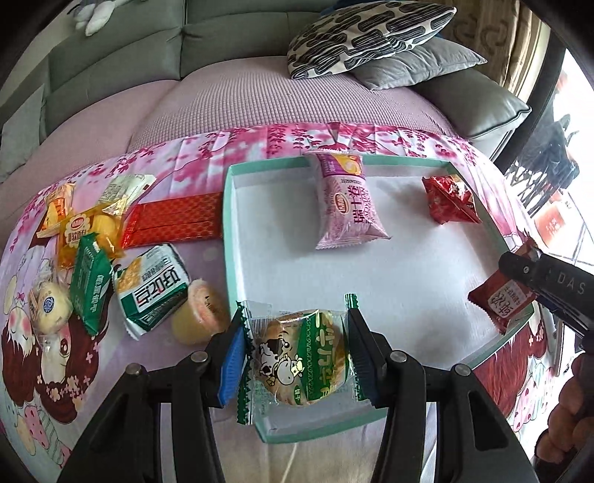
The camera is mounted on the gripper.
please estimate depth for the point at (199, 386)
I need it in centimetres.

It's 6.1 cm away.

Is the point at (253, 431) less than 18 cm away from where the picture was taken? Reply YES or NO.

YES

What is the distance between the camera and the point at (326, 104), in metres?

Looks like 0.343 m.

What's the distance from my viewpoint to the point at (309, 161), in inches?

Somewhere near 8.5 in.

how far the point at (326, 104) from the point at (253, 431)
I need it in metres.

Around 0.460 m, point to point.

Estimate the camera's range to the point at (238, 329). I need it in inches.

About 3.9 in from the camera.

